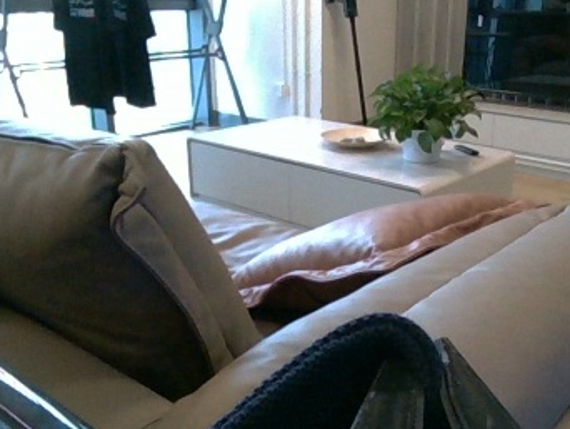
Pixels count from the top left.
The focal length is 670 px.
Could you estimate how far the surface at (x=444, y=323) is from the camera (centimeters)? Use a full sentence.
From the viewpoint of this photo, the surface at (x=444, y=323) is 61.2 cm away.
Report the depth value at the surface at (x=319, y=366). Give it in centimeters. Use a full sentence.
The distance from the camera to the surface at (x=319, y=366) is 9.5 cm.
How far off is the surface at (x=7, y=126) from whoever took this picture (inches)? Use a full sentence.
The estimated depth of the surface at (x=7, y=126) from the camera is 27.9 in.
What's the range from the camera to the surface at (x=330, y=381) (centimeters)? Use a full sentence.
The surface at (x=330, y=381) sits 9.5 cm from the camera.
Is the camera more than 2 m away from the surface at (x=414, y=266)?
No.
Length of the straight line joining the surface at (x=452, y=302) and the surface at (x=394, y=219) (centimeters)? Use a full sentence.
The estimated distance from the surface at (x=394, y=219) to the surface at (x=452, y=302) is 42.8 cm.
